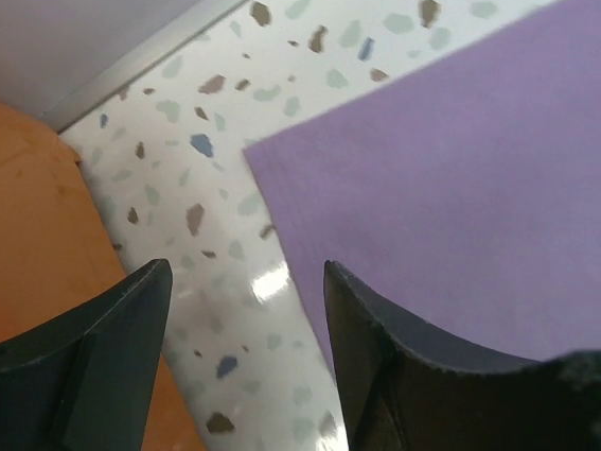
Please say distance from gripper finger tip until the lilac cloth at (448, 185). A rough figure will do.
From the fingertips, the distance to the lilac cloth at (448, 185) comes to 167 mm.
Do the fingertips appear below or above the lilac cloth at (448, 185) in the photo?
The fingertips appear below the lilac cloth at (448, 185) in the photo.
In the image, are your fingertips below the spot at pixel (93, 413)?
No.
